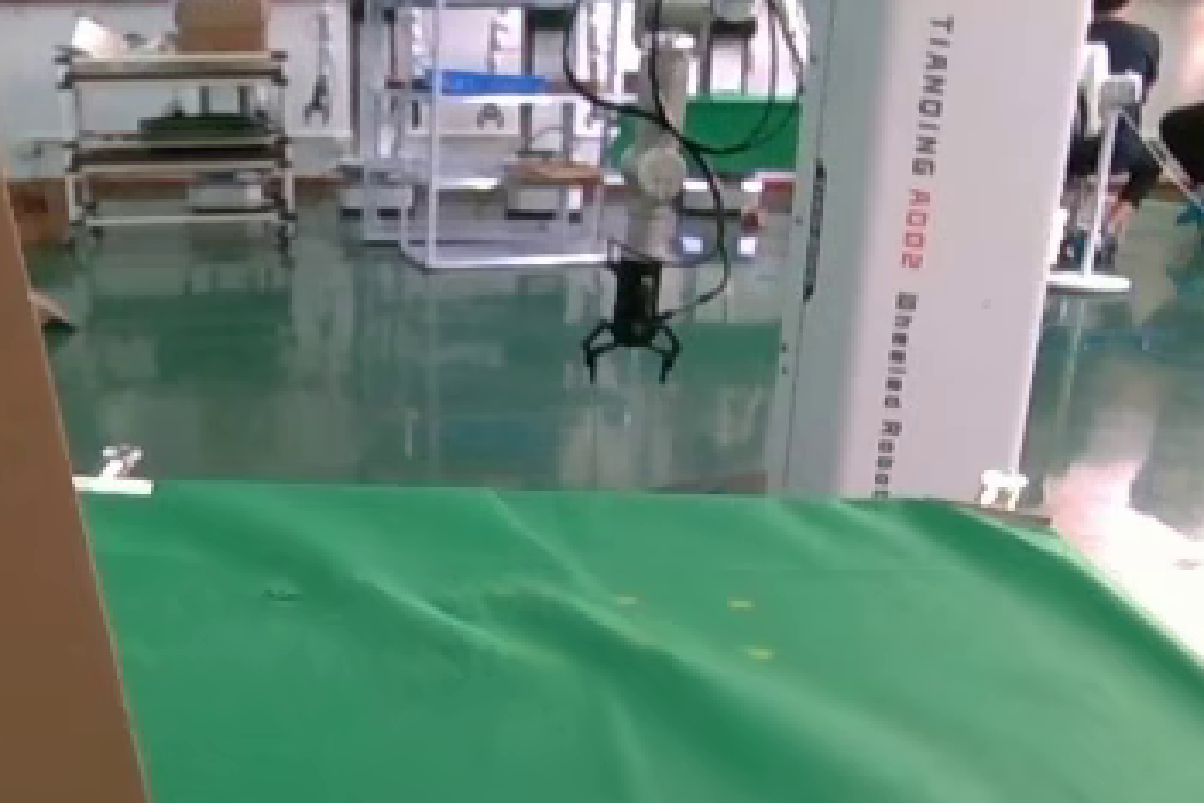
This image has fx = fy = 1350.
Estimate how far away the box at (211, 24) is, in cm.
307.9
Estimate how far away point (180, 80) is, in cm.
304.6
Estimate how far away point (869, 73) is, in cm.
121.0
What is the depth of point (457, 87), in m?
2.857
